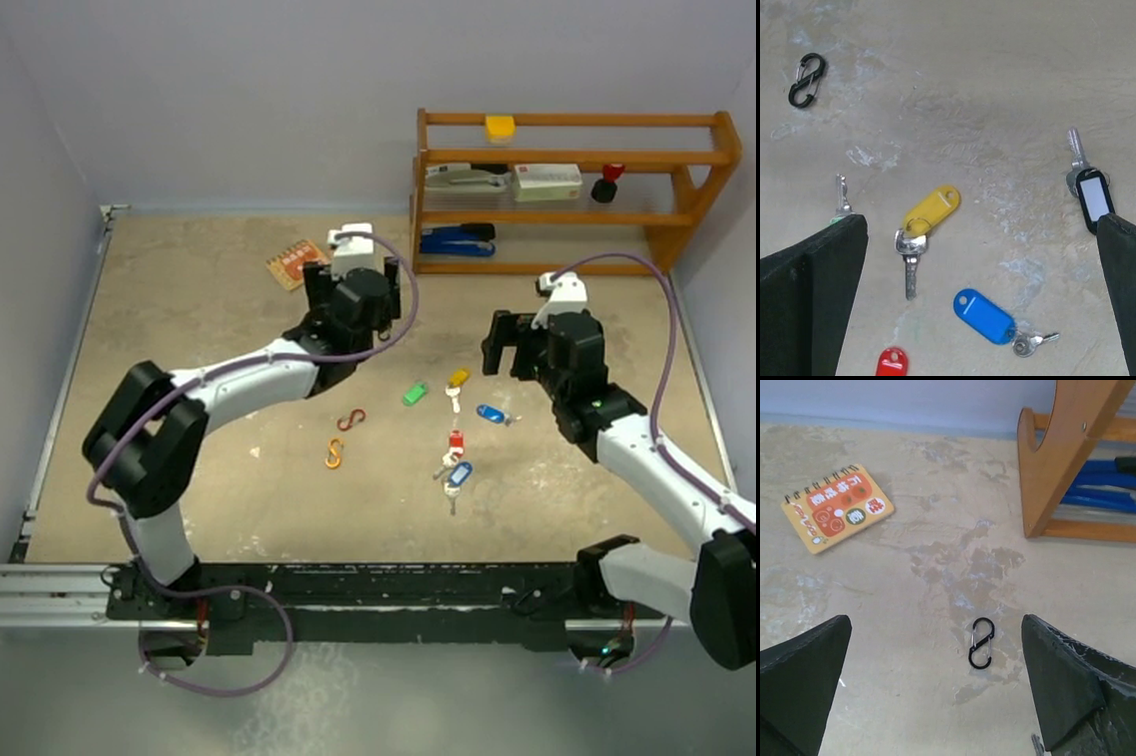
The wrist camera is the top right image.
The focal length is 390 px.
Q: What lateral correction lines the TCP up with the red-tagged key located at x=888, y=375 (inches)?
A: left: 2.6 inches
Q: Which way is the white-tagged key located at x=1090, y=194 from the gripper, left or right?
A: right
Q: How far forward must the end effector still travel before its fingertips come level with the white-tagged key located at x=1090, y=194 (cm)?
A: 8.5 centimeters
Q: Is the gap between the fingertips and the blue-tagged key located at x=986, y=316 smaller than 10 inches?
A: yes
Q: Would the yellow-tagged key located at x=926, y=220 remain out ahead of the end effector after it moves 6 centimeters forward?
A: yes
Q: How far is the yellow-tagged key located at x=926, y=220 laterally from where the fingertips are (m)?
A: left: 0.042 meters
